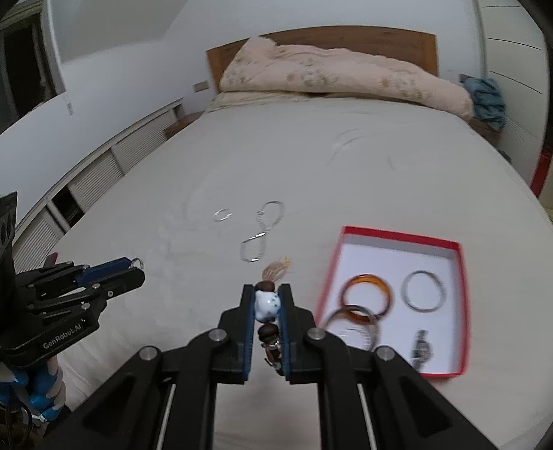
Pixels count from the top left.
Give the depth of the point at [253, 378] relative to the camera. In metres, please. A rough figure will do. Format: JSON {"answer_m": 0.22}
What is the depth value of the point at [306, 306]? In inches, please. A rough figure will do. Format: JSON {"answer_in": 11}
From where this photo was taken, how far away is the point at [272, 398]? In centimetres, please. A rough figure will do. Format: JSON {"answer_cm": 20}
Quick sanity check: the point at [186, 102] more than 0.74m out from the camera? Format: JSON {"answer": true}
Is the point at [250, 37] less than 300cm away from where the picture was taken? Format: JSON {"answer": true}
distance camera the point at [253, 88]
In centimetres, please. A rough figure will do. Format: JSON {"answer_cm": 123}
